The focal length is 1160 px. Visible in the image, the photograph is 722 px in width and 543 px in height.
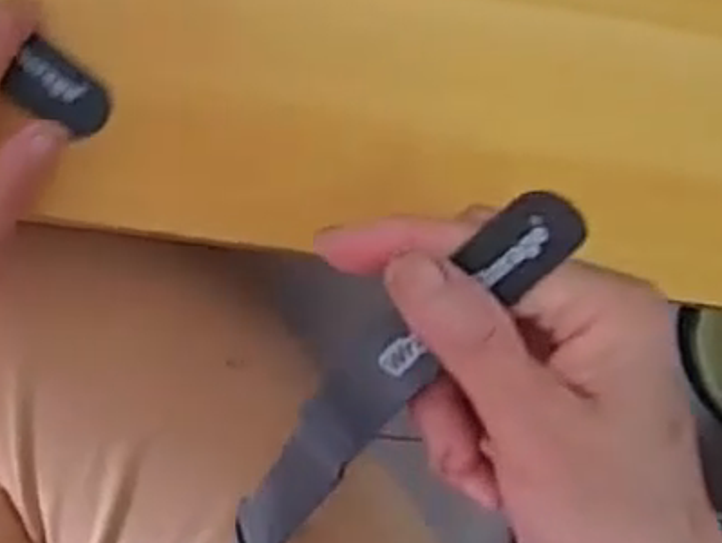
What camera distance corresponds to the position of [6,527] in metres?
0.432

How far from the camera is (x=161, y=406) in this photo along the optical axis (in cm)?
39.6

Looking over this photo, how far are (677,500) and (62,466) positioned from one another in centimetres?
21.6

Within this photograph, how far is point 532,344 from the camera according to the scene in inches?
11.87

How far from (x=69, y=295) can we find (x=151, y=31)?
0.092m

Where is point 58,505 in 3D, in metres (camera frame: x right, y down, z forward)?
(-0.109, 0.085, 0.413)

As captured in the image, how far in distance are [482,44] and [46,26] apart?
0.486 ft

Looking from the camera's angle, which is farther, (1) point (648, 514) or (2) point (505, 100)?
(2) point (505, 100)

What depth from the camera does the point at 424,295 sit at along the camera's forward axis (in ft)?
0.960

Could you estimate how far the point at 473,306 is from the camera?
0.955ft

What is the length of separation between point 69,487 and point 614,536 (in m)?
0.206

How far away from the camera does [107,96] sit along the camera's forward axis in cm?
36.2

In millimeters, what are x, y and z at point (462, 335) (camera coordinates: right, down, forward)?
(24, 16, 291)

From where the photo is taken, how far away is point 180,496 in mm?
405

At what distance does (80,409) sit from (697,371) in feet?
2.112

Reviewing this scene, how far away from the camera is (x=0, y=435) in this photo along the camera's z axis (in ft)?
1.329

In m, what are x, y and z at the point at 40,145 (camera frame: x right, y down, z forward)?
(-0.093, -0.036, 0.326)

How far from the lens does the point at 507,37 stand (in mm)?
408

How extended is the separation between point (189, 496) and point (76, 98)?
14.5cm
